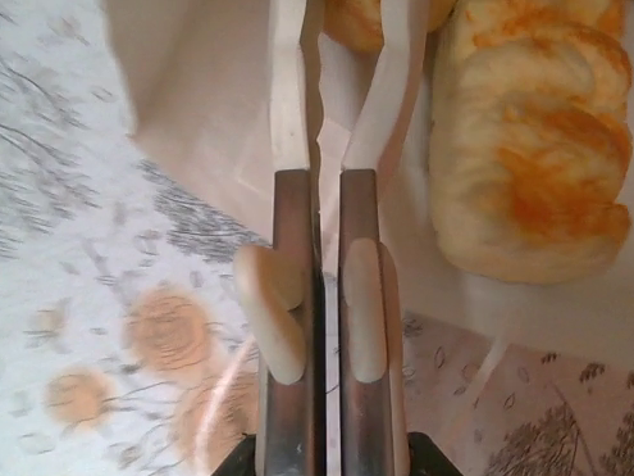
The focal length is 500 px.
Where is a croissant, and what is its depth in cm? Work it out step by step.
Pixel: (532, 145)
Edge pixels: (432, 131), (629, 131)
Apparent size = 629 - 432 = 197 px
True size ≈ 6.2 cm
Distance from the camera = focal length × true size / apparent size = 500 × 6.2 / 197 = 15.7 cm
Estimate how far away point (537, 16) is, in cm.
15.8
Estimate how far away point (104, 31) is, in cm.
18.8
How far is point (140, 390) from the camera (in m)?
0.178
